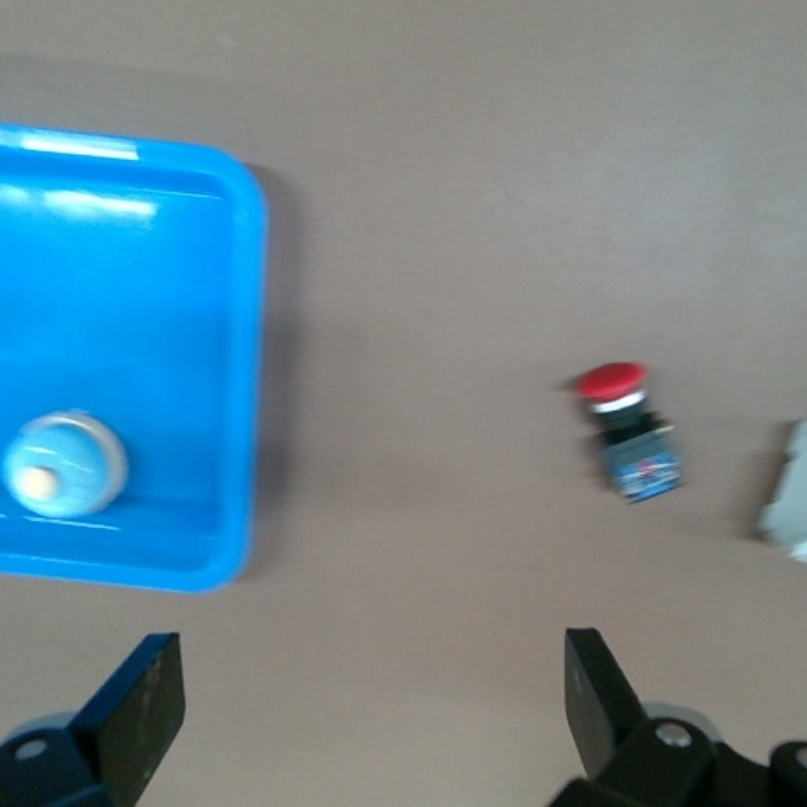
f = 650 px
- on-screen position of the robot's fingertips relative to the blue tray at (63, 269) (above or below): below
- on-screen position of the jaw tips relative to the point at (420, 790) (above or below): above
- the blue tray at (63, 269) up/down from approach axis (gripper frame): up 4.5 inches
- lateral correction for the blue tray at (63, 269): left
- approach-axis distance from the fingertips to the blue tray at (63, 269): 9.6 inches
